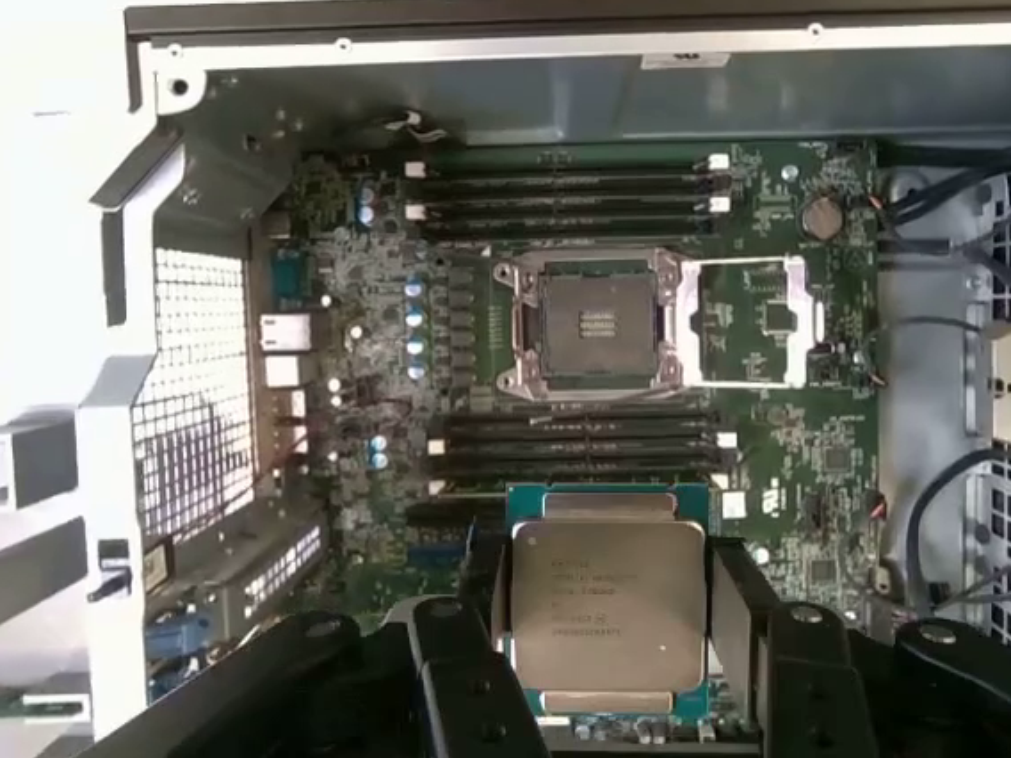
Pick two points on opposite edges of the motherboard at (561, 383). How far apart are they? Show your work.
True size ≈ 28.1 cm
Opposite edges: (314, 385), (878, 382)
Size in pixels = √((878 - 314)² + (385 - 382)²) = 564 px
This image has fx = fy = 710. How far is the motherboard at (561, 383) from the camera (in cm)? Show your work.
Depth = focal length × true size / size in pixels = 710 × 28.1 / 564 = 35.4 cm
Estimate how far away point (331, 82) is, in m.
0.249
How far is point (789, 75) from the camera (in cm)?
25.8
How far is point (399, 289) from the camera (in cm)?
35.6
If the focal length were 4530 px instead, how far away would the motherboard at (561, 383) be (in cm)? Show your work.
Depth = focal length × true size / size in pixels = 4530 × 28.1 / 564 = 225.7 cm
